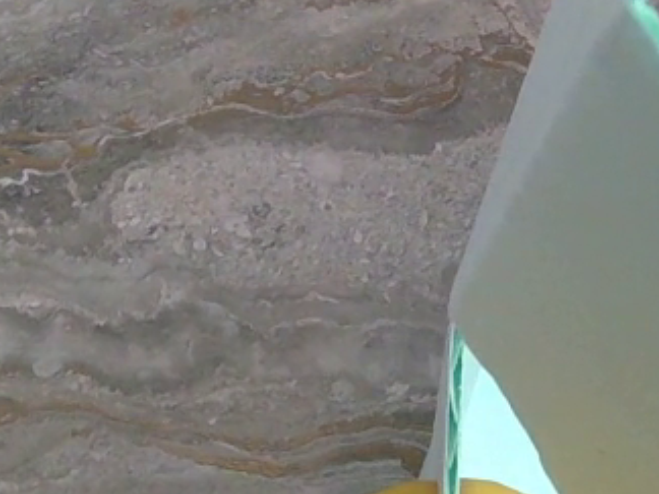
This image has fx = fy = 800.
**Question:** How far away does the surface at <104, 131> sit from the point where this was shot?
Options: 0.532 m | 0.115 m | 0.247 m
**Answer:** 0.247 m

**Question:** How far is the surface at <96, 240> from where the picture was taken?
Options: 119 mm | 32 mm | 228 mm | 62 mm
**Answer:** 228 mm

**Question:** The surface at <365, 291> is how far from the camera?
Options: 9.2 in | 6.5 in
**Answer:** 9.2 in

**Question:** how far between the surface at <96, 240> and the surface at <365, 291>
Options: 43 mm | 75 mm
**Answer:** 75 mm

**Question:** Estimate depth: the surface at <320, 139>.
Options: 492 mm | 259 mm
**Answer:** 259 mm

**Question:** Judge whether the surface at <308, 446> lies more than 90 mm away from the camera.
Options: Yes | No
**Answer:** Yes

